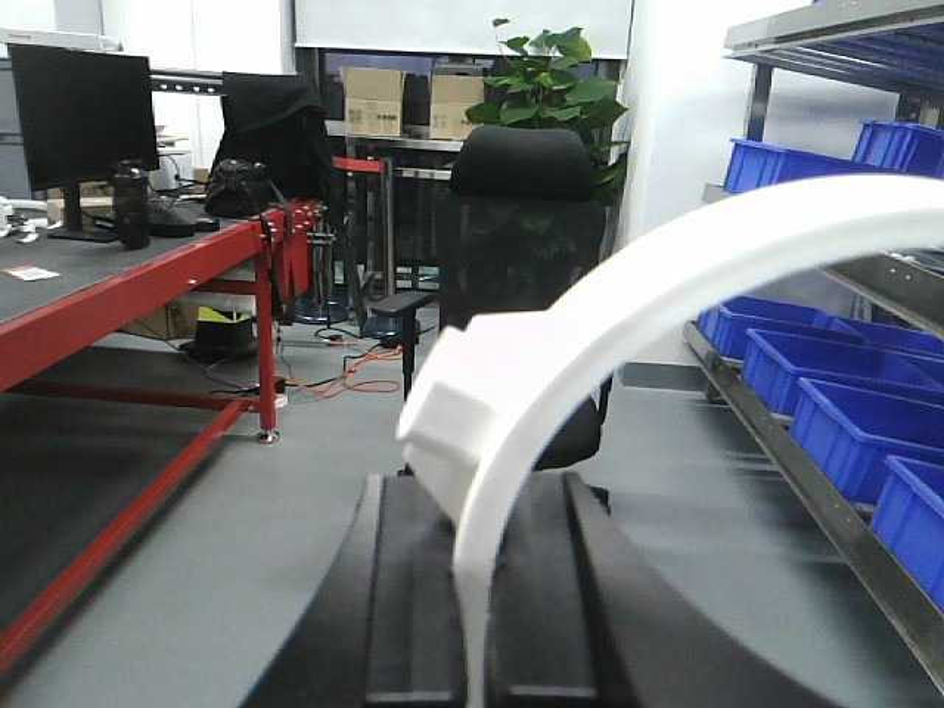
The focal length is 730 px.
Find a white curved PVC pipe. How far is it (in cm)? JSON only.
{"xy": [499, 382], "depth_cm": 8.5}
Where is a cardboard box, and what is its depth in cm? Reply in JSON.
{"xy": [372, 89], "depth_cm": 327.7}
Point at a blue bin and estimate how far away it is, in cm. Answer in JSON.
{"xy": [778, 360], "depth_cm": 203.4}
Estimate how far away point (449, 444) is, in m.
0.084
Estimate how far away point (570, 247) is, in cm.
207.9
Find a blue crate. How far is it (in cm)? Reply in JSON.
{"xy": [847, 427], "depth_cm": 159.8}
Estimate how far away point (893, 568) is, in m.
1.368
